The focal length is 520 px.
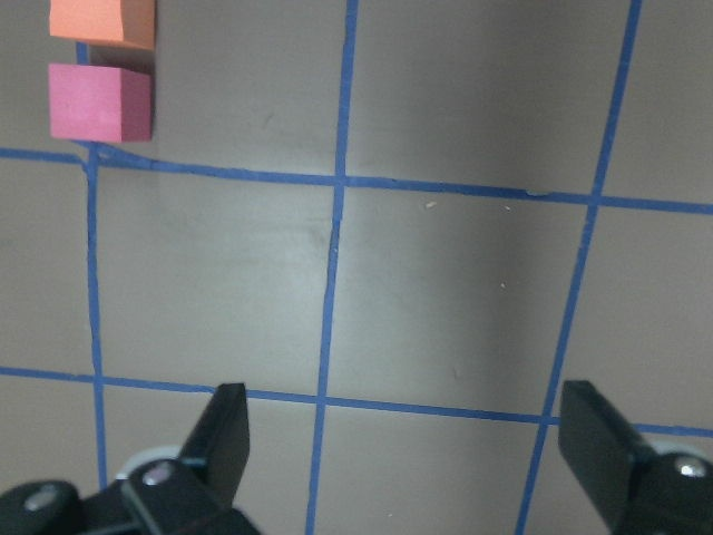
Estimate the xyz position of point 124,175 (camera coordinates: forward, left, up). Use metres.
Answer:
(0.492, 0.224, 0.090)

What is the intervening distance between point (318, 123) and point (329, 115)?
1.2 centimetres

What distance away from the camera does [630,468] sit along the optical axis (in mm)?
104

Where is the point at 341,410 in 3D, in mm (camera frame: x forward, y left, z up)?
(548, 19, -150)

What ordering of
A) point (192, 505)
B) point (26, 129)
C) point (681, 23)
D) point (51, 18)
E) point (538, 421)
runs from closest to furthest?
point (192, 505) → point (51, 18) → point (681, 23) → point (26, 129) → point (538, 421)

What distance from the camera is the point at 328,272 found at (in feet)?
1.679

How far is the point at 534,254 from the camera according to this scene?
1.646 feet

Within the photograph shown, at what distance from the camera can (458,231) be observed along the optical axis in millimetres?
498

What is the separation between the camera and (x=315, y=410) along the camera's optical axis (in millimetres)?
549

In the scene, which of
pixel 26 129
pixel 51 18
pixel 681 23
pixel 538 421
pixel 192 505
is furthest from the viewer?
pixel 538 421

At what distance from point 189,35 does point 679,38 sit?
43.2 centimetres

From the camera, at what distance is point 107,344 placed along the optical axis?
1.754 ft

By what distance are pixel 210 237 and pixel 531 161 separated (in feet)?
1.034

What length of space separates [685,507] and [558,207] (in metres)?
0.432

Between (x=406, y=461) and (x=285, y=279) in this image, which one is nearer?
(x=285, y=279)

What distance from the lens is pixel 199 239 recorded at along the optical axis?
0.506 m

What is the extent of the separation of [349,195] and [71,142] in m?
0.266

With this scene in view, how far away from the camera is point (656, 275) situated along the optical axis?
0.503m

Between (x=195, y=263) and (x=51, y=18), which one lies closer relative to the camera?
(x=51, y=18)

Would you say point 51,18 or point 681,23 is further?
point 681,23

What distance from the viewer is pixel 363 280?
1.682 ft

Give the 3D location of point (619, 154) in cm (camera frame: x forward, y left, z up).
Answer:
(47.6, -24.0, 10.6)

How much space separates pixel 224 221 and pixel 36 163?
186 millimetres
